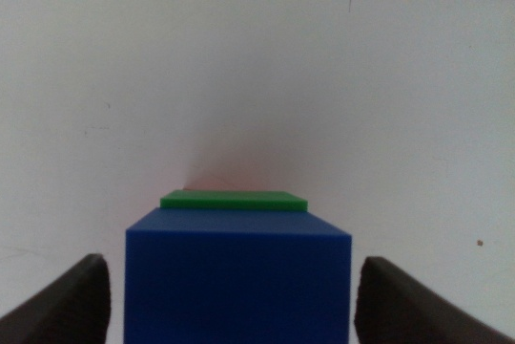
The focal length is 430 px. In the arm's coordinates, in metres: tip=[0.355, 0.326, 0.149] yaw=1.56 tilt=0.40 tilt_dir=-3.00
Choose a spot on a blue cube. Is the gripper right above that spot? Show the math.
Blue cube: pixel (237, 277)
Spot straight below the gripper: (234, 286)
Gap right in the picture ≈ 0.001 m
Gap up in the picture ≈ 0.002 m
Picture right, in the arm's axes = (cos(yaw), sin(yaw)) = (cos(1.56), sin(1.56)) = (0.011, 1.000)
Picture up, in the arm's axes = (-sin(yaw), cos(yaw)) = (-1.000, 0.011)
Move = gap right × picture right + gap up × picture up = 0.001 × (0.011, 1.000) + 0.002 × (-1.000, 0.011) = (-0.002, 0.001) m
Goal = tip + move = (0.355, 0.326) + (-0.002, 0.001) = (0.353, 0.327) m
Distance to move = √((-0.002)² + 0.001²) = 0.002 m
Lined up (within 0.02 m)? 0.002 < 0.02, so yes
